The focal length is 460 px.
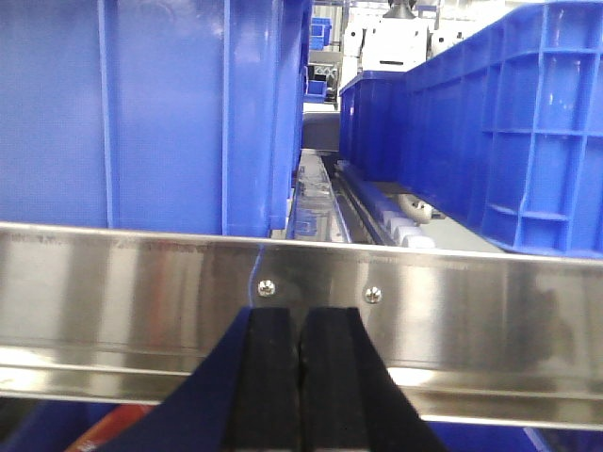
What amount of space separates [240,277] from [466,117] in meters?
0.267

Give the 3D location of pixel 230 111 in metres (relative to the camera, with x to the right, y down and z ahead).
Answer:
(-0.032, -0.050, 0.253)

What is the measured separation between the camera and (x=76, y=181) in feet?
0.854

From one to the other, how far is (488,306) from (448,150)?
23.7 cm

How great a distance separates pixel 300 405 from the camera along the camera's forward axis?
0.254ft

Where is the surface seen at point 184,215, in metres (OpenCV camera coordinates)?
(-0.061, 0.007, 0.268)

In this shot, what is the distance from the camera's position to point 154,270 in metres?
0.246

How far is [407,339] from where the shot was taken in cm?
25.2

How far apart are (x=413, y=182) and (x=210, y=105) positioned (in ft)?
1.296

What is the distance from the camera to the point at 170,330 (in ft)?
0.830

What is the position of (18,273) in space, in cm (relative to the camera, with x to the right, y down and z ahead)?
(-14.4, 3.7, 24.9)

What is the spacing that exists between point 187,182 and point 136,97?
5.3 cm

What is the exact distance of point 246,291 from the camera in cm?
24.7

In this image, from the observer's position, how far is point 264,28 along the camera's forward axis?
0.244 m

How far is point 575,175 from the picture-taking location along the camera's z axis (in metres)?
0.292

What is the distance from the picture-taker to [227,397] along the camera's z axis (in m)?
0.077

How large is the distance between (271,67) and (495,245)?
20.2 cm

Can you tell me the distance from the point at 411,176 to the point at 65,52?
45.1cm
